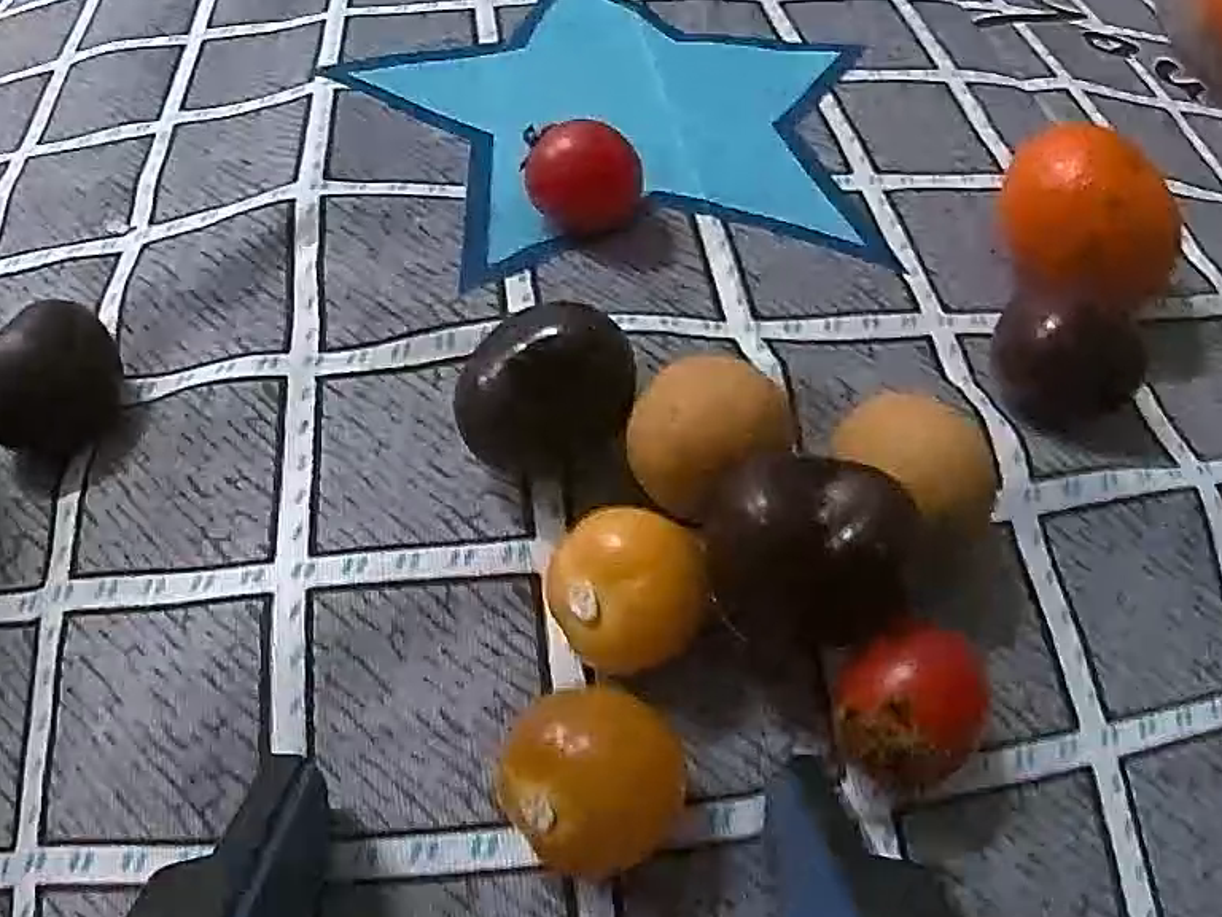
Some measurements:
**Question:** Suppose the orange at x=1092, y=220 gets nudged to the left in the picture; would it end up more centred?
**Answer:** yes

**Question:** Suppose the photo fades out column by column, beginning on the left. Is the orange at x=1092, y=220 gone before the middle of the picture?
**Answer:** no

